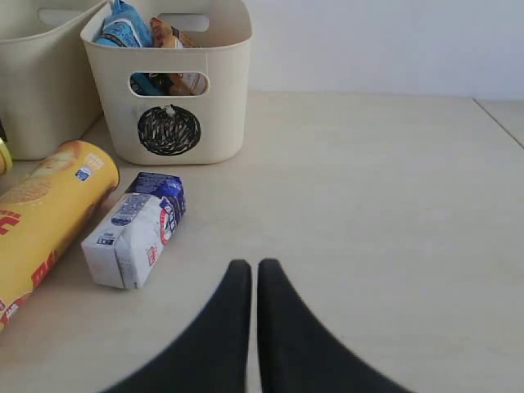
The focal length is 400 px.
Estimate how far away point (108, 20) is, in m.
0.481
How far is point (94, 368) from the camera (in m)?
0.277
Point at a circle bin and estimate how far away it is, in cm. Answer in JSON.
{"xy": [214, 115], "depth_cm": 44.1}
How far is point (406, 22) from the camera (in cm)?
60.1
